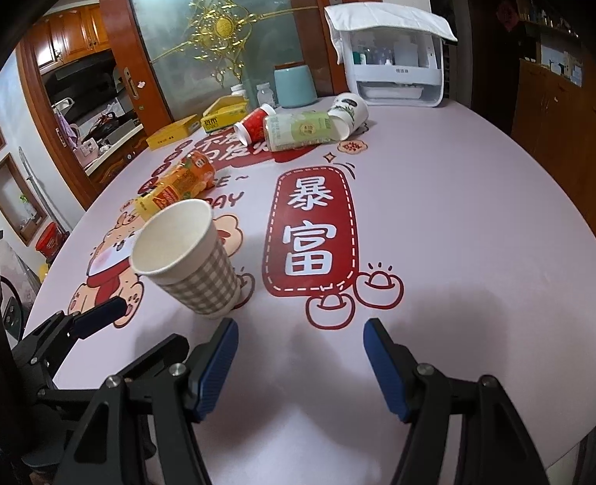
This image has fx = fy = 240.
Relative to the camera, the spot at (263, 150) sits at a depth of 16 inches.
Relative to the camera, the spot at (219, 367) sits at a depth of 3 inches.
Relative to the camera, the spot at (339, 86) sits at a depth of 25 inches.
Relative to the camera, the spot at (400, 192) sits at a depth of 10 inches.
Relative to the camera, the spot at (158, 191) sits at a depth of 11 inches.
